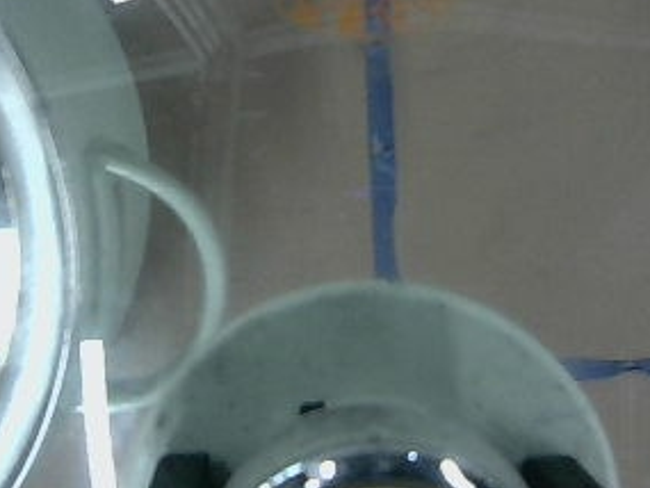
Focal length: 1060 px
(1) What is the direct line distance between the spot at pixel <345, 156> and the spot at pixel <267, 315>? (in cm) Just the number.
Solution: 24.1
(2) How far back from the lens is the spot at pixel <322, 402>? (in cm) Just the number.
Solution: 15.6
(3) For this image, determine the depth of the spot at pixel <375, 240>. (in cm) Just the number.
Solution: 40.6
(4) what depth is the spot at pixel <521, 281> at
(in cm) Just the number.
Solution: 41.2
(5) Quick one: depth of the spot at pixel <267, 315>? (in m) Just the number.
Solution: 0.161
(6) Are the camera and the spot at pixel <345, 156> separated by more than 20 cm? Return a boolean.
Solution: true
